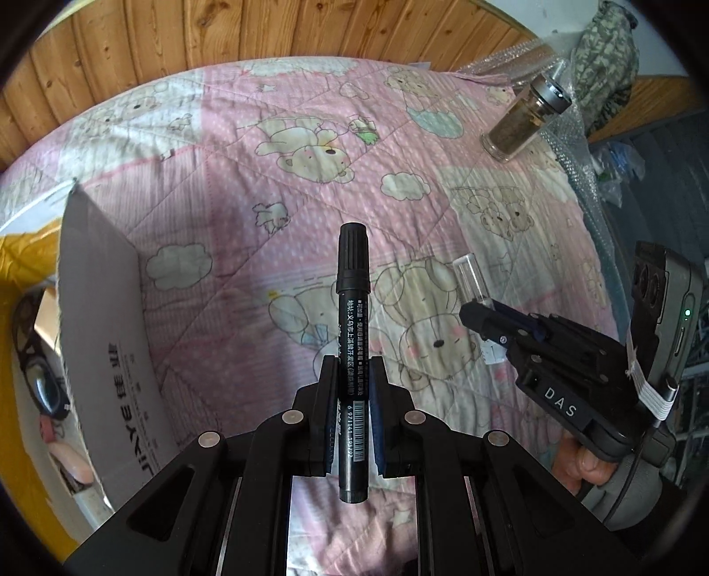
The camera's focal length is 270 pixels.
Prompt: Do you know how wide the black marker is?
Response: 0.5 inches

